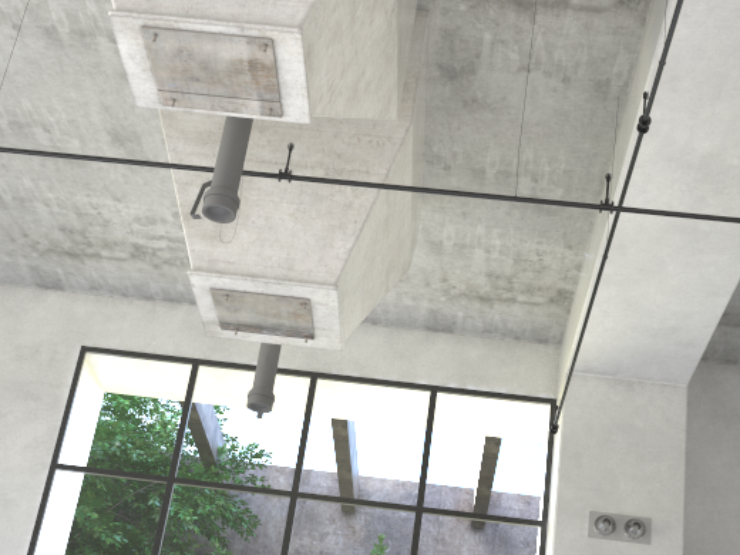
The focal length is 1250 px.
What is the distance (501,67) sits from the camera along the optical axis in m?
11.2

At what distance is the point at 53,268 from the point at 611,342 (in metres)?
6.89

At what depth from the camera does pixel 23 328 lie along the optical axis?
623 inches

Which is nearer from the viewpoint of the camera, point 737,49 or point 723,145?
point 737,49

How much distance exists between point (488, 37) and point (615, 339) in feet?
13.9

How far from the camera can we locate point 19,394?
1536 centimetres

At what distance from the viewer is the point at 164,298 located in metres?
15.9

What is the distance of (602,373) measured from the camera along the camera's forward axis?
47.3 ft

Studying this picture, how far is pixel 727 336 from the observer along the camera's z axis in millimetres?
14799

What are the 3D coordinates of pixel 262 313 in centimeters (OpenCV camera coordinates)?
(-84, 29, 980)

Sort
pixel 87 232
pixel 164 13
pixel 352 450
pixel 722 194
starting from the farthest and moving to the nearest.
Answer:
pixel 352 450
pixel 87 232
pixel 722 194
pixel 164 13

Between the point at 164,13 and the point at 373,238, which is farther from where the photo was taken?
the point at 373,238

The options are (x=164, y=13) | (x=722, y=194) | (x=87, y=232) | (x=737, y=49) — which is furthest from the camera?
(x=87, y=232)

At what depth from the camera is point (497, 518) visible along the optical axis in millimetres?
14418

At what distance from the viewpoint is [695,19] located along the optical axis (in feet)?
30.4

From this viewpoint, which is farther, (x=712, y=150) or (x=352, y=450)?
(x=352, y=450)

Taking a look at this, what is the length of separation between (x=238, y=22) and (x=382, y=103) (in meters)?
2.25

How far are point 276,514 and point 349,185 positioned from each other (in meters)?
24.5

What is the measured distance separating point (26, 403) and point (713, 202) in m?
8.63

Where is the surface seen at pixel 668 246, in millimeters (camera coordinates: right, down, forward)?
(2837, -284, 11922)

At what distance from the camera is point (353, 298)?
10.1m

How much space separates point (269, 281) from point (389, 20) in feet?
7.13

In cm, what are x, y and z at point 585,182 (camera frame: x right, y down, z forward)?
(214, -93, 1251)
